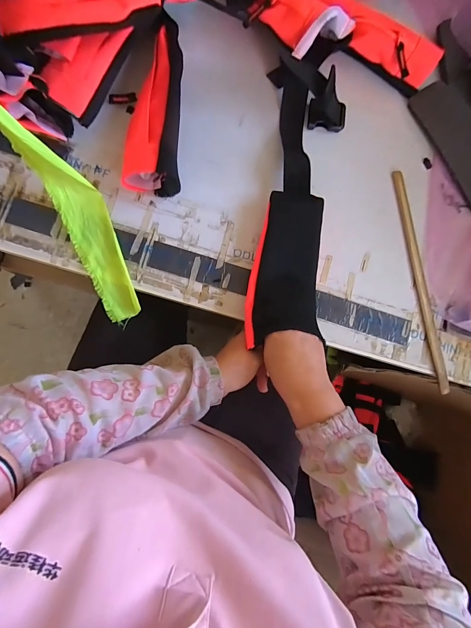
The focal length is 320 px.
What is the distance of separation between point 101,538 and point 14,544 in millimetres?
44

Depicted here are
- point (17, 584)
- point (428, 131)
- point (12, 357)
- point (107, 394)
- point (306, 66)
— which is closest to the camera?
point (17, 584)

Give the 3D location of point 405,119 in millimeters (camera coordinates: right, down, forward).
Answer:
(270, -309, 507)

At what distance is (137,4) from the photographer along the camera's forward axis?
0.367m

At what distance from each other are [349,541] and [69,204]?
1.664 feet

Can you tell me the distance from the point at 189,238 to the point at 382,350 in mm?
323

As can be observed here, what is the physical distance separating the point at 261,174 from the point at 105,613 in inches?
19.24

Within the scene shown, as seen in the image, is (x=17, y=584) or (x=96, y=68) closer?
(x=17, y=584)

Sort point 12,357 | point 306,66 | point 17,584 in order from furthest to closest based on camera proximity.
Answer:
1. point 12,357
2. point 306,66
3. point 17,584

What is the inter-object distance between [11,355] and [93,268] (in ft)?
3.030

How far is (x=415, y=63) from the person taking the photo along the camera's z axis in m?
0.476

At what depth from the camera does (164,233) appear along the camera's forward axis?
0.456 m

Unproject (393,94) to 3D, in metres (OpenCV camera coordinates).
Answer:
(0.252, -0.350, 0.509)

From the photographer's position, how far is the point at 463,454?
112.4 cm

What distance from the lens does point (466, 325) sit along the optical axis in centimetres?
44.9

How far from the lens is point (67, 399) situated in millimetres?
304

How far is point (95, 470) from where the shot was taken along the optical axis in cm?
24.3

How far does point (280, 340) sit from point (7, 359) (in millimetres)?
1134

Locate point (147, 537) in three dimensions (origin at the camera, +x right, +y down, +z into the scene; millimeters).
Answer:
(-58, 146, 210)

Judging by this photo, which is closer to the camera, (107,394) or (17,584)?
(17,584)

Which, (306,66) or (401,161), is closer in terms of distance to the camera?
(306,66)

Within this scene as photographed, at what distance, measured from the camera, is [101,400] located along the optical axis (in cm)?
32.0

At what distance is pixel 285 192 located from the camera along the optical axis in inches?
17.34
